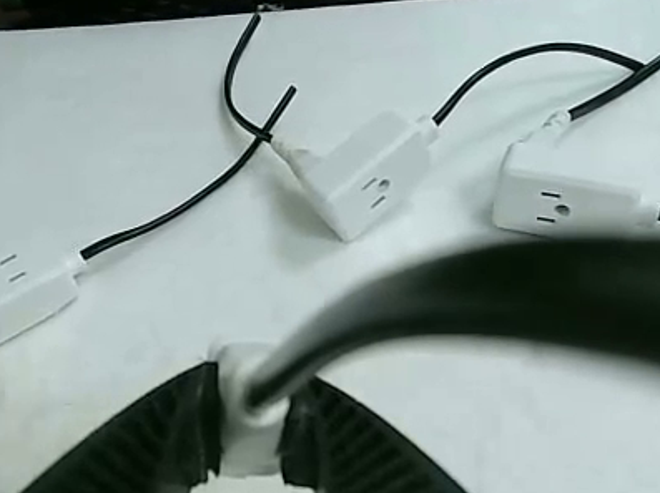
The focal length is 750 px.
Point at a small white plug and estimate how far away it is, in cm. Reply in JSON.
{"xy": [354, 185], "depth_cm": 28.0}
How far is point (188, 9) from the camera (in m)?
0.652
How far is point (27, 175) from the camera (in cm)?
35.8
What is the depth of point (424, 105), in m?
0.351
